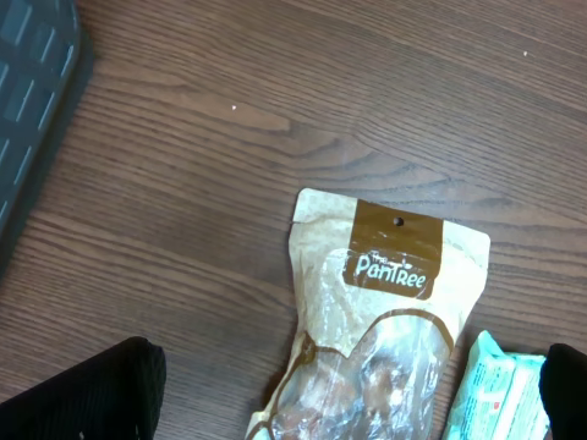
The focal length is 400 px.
Align with the bag seen at x=378, y=319: left or right?
A) right
B) left
-> A) right
Would moving the gripper 90 mm in its pointing direction leave it still before the bag seen at x=378, y=319?
A) Yes
B) No
-> A) Yes
